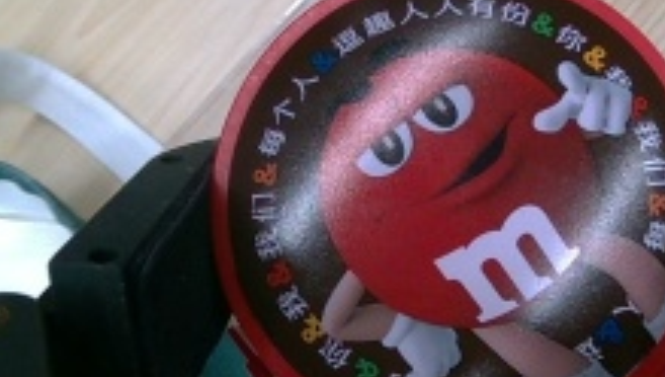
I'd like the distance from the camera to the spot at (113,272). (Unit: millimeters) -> 71 millimetres
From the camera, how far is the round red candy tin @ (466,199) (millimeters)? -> 86 millimetres
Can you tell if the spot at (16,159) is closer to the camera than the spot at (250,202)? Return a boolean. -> False
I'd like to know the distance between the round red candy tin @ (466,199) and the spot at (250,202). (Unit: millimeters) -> 29 millimetres
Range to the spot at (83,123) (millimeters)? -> 306 millimetres
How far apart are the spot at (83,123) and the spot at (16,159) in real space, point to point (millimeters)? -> 35 millimetres
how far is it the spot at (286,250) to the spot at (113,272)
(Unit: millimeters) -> 24 millimetres
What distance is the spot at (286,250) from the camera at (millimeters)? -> 89 millimetres
